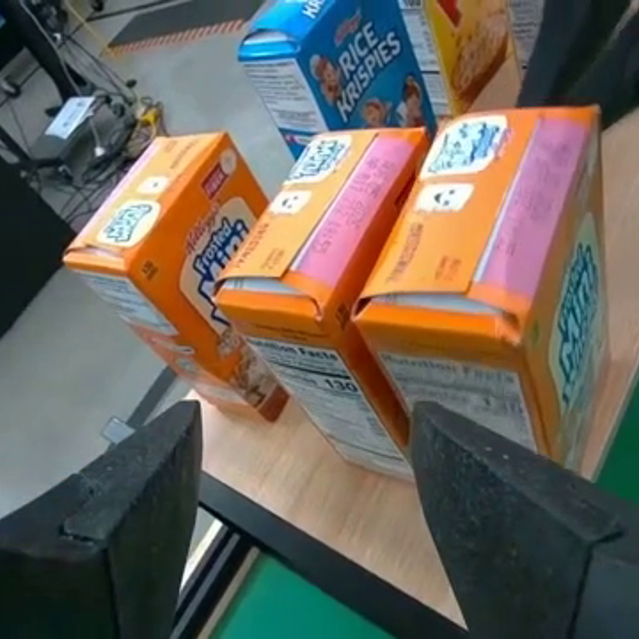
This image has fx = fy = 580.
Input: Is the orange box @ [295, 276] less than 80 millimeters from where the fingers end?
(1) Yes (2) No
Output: (1)
